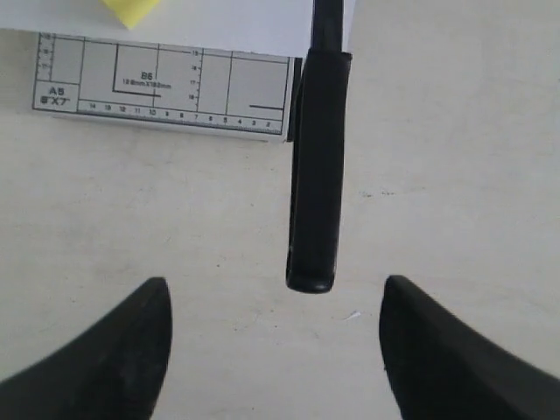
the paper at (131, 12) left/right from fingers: left by 92 millimeters
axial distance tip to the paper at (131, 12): 201 millimeters
